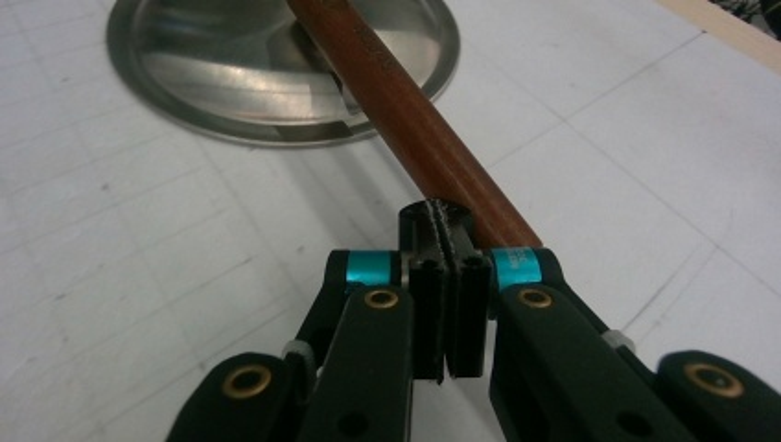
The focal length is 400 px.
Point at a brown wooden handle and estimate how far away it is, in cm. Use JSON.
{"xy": [446, 170], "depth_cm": 9.8}
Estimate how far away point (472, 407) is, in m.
0.10
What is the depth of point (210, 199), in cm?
12.5
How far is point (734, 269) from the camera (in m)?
0.14
